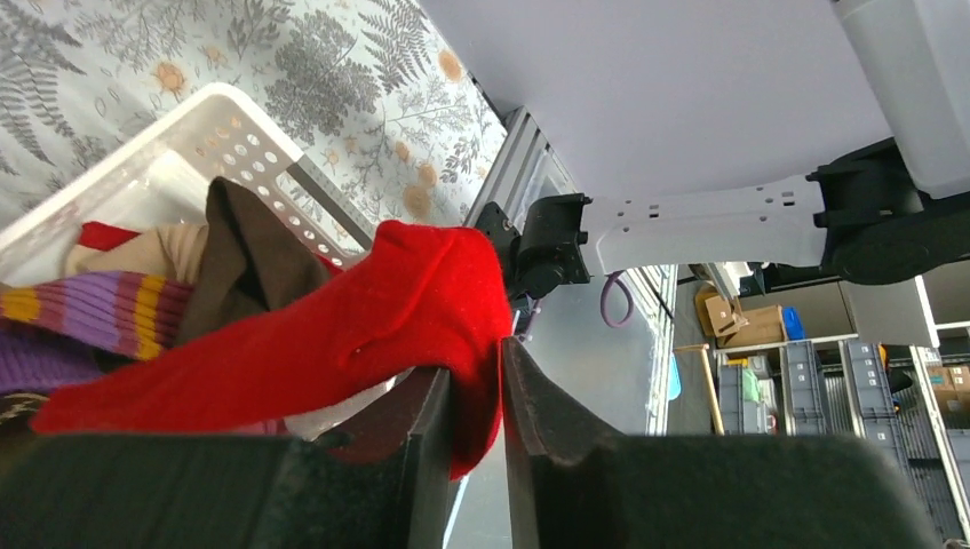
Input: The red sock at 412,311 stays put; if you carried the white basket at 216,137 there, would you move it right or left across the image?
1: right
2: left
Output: 1
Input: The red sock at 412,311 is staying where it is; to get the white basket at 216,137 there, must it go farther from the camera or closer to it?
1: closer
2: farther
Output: 1
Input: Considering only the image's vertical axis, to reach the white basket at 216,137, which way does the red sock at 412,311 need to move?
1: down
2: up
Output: 2
